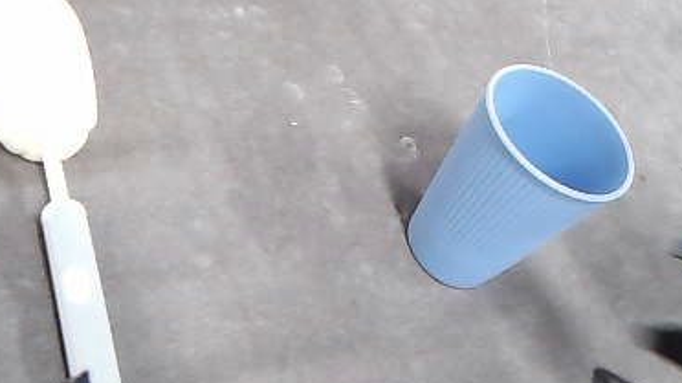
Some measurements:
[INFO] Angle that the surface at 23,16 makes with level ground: 10 degrees
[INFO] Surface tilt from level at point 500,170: 82 degrees
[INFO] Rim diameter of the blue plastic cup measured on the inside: 7.2 cm
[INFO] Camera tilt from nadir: 46 degrees
